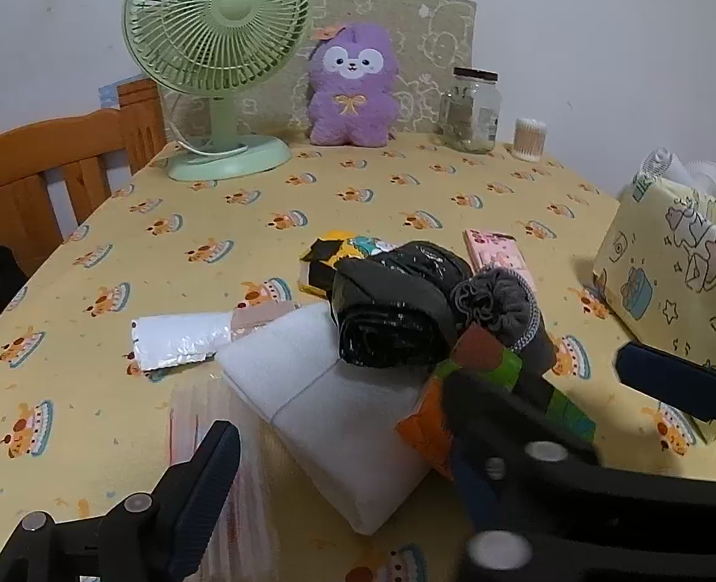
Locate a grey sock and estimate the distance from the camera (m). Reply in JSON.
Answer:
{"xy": [500, 304], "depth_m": 0.159}

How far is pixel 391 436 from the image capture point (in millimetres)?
128

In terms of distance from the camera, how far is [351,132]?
0.551 metres

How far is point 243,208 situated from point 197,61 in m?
0.172

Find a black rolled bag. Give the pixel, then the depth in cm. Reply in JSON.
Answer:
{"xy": [394, 310], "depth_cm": 12.8}

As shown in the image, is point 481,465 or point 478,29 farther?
point 478,29

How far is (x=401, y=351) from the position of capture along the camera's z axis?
13.1cm

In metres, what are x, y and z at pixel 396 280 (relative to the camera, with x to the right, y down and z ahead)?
(0.014, -0.004, 0.142)

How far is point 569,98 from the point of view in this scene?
63.8 centimetres

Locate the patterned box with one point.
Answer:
[712, 279]

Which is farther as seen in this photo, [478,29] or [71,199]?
[71,199]

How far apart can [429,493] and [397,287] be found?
0.081 meters

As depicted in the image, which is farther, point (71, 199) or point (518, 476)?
point (71, 199)

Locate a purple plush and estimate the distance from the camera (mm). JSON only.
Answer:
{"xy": [351, 85], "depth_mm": 518}

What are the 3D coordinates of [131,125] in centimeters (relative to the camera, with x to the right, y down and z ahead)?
(-39.6, -30.7, 55.3)

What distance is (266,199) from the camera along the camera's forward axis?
37.6 cm

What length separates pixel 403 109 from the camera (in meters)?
0.645

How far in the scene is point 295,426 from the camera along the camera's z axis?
5.00 inches

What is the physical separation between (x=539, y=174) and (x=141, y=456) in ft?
1.928

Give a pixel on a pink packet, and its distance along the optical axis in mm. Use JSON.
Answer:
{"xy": [494, 254], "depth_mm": 276}

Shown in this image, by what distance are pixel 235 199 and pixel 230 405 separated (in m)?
0.283

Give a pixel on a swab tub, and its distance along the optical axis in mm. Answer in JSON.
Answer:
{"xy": [529, 138], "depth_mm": 568}

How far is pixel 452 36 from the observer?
1.869ft
